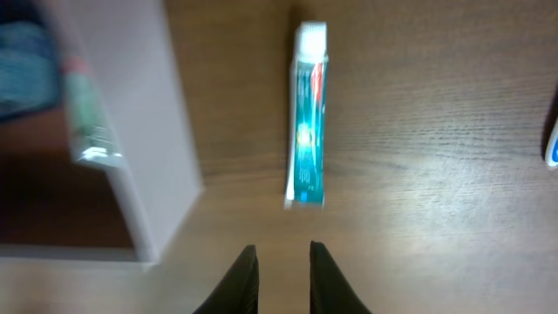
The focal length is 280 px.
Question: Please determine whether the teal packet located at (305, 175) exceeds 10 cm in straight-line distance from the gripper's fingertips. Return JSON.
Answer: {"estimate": true}

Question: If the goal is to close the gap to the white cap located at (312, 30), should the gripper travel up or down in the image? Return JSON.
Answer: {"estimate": "up"}

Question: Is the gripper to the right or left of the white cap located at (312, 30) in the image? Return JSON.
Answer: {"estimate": "left"}

